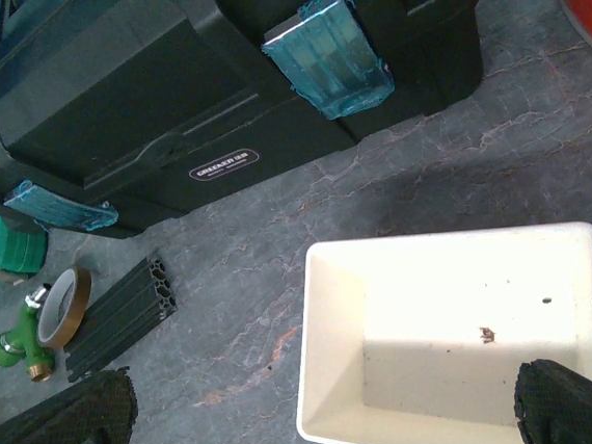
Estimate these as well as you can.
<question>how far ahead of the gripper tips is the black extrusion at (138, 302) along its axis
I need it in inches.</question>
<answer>9.7 inches</answer>
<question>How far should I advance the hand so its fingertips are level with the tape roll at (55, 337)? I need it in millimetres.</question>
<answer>254 millimetres</answer>
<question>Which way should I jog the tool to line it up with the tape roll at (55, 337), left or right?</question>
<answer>left</answer>
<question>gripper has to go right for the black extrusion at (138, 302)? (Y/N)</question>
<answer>N</answer>
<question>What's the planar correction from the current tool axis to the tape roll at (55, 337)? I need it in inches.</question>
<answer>left: 10.6 inches; down: 7.8 inches</answer>
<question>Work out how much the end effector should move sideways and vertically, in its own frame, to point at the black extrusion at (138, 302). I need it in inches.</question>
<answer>left: 6.7 inches; down: 5.8 inches</answer>
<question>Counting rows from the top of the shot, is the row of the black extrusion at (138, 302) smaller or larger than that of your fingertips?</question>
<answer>smaller</answer>
